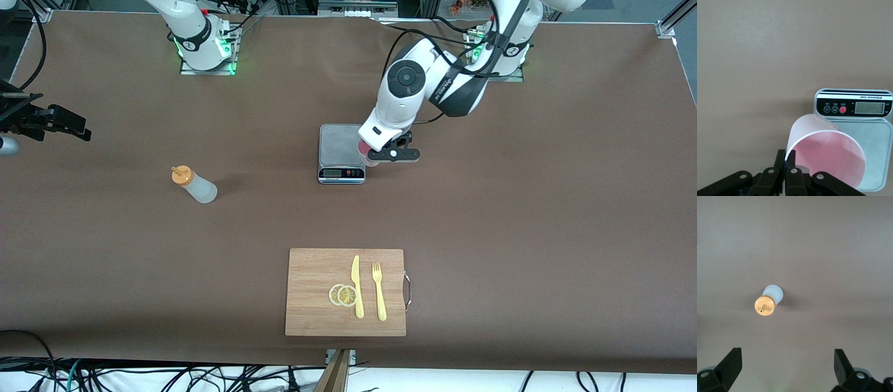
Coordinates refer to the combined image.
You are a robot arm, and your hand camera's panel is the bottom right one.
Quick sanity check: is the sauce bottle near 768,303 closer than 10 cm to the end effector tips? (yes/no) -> No.
